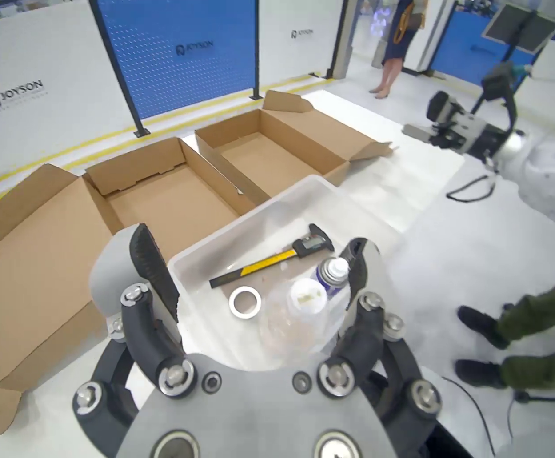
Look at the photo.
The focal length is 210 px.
**Question:** Say the depth of the spray can near (335, 268).
**Answer:** 26.7 centimeters.

**Question:** I want the one farther from the camera, the yellow-and-black caliper near (270, 260) or the spot at (390, 306).
**Answer:** The yellow-and-black caliper near (270, 260).

**Question:** Could you estimate how far the spot at (37, 320) is from the camera?
**Answer:** 26.2 centimeters.

**Question:** Note to self: check how much farther the spot at (93, 58) is from the camera than the spot at (244, 341).
**Answer:** 115.1 centimeters.

**Question:** What's the z-distance of the spot at (54, 86) from the camera?
**Answer:** 137.5 centimeters.

**Question:** Which is nearer in depth, the spot at (478, 305) or the spot at (168, 175)?
**Answer:** The spot at (168, 175).

**Question:** What's the as-the-crow-flies distance from the yellow-and-black caliper near (270, 260) to the spray can near (335, 268)?
**Answer:** 13.6 centimeters.

**Question:** Next, the distance between the spot at (478, 305) and the spot at (93, 58).
**Answer:** 311.3 centimeters.

